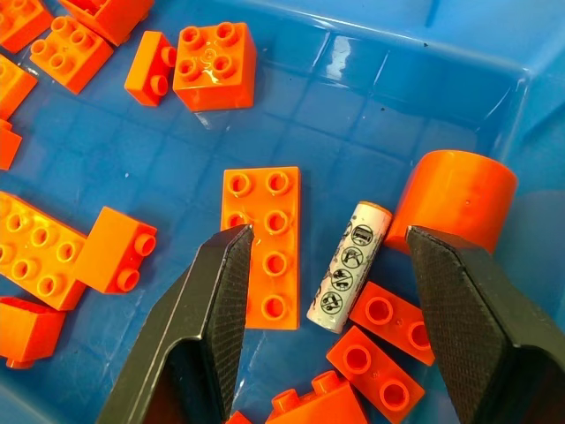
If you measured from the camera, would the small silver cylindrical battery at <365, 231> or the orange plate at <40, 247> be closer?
small silver cylindrical battery
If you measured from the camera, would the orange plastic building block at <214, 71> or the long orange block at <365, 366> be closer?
long orange block
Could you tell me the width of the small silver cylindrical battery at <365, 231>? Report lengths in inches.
0.5
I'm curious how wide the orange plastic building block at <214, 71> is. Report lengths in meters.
0.036
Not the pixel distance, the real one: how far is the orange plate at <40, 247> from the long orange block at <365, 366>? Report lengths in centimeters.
14.6
